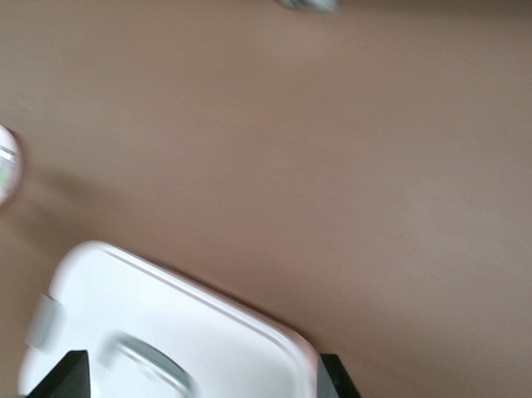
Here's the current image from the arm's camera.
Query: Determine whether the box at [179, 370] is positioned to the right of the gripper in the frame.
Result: no
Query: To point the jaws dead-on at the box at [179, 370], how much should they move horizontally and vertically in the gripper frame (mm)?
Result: Left 40 mm / down 115 mm.
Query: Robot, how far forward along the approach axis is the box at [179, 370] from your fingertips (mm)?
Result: 213 mm.
